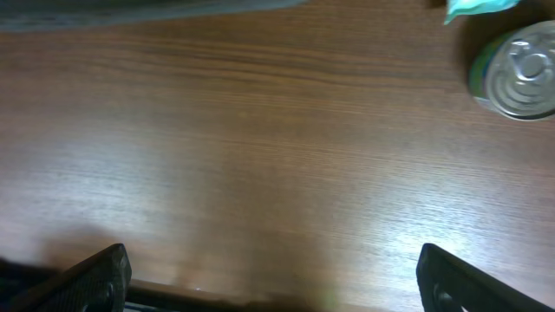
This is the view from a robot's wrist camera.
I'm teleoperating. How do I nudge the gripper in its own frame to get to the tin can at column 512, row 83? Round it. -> right by 19 cm, then up by 3 cm, then forward by 16 cm
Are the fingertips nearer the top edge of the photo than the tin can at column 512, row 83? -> no
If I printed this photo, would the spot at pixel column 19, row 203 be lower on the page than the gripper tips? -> no
